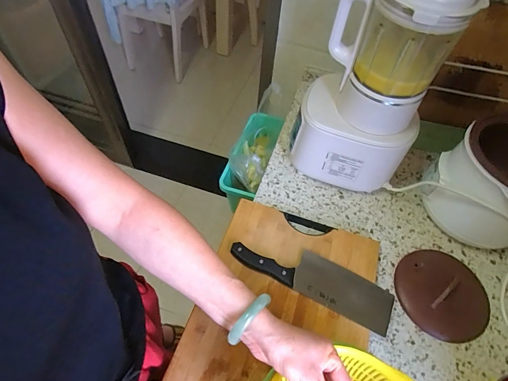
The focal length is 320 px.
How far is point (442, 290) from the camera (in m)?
0.58
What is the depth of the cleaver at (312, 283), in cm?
57.7
